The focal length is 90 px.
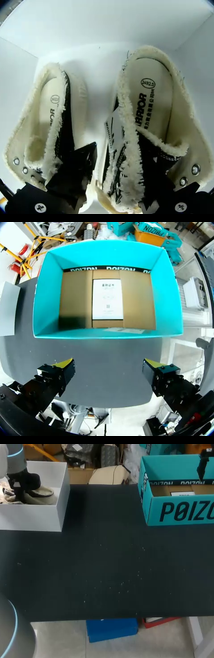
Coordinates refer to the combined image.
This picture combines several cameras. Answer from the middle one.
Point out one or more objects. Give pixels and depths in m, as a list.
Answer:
- white label (107,300): 0.346 m

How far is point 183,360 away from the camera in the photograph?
74.1cm

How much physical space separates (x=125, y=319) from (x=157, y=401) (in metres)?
1.448

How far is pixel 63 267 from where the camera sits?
30.0 cm

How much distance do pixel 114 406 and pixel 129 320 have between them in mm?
432

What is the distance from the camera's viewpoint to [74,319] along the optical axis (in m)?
0.348

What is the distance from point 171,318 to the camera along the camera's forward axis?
0.233 metres

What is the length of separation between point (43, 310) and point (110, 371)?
32.9cm

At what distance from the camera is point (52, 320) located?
297 millimetres

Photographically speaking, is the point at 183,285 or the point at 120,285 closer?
the point at 120,285

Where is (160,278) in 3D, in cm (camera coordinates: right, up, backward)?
(18.9, 17.7, -25.9)

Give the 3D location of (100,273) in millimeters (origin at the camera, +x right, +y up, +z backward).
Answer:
(-28, 228, -341)

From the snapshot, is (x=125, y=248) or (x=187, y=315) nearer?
(x=125, y=248)

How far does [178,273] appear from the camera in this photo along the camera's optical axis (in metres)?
0.957

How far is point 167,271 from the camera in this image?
20.7 centimetres

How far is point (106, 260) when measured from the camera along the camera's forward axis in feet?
0.931

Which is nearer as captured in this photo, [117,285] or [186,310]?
[117,285]

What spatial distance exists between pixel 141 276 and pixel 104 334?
0.993ft
